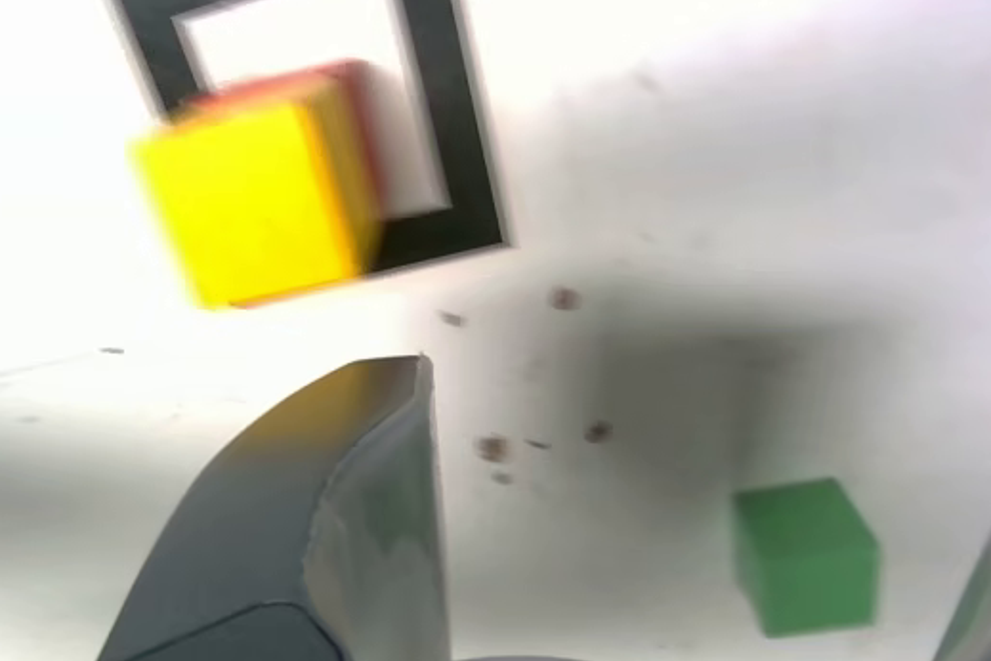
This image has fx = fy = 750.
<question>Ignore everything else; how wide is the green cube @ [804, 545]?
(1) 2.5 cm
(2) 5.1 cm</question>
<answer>(2) 5.1 cm</answer>
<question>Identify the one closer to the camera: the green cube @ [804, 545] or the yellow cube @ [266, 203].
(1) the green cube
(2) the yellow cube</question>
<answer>(2) the yellow cube</answer>
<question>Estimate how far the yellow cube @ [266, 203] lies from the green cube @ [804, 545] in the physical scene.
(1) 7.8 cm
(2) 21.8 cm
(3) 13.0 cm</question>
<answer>(2) 21.8 cm</answer>
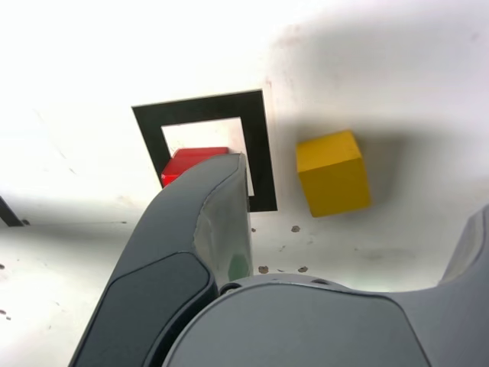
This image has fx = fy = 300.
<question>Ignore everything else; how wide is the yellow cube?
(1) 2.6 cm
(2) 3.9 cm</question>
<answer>(2) 3.9 cm</answer>
